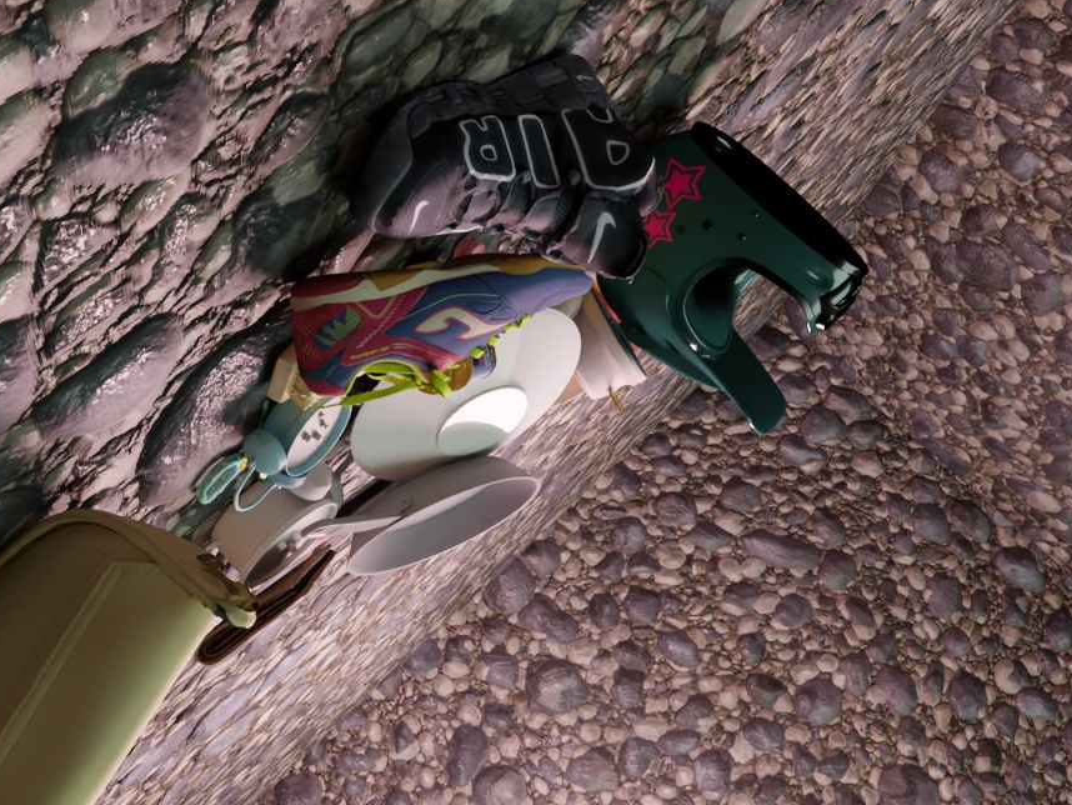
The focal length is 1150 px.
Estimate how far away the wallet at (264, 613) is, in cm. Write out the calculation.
Endpoints: (196, 659), (334, 555)
Physical size ~ 15.1 cm
Apparent size = sqrt((334 - 196)**2 + (659 - 555)**2) = 173 px
Depth = focal length * physical size / apparent size = 1150 * 15.1 / 173 = 100.4 cm
